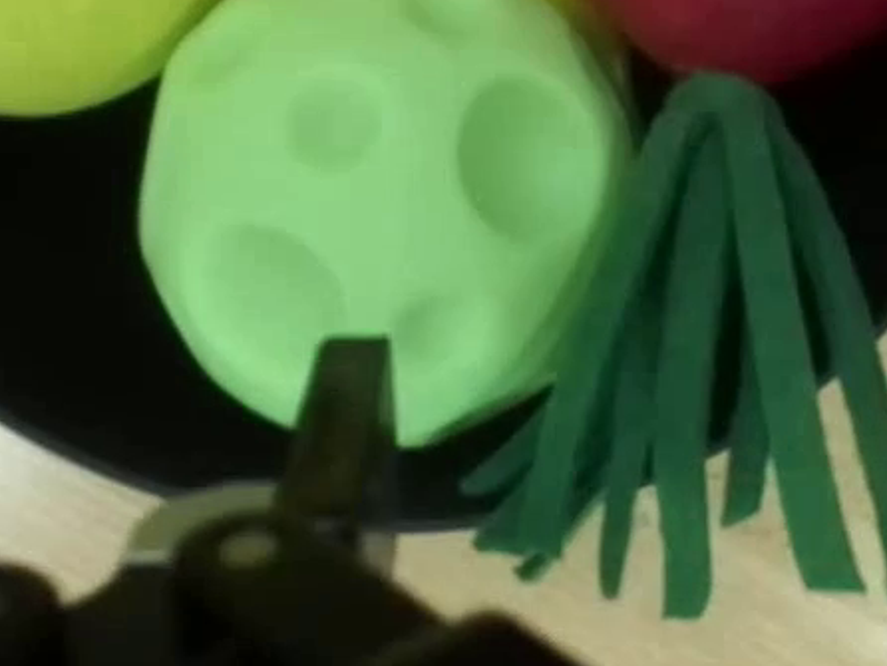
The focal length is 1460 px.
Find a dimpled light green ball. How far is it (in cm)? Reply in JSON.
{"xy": [382, 177], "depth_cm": 16.4}
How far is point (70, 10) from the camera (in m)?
0.17
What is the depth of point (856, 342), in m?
0.17
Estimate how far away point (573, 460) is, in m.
0.17
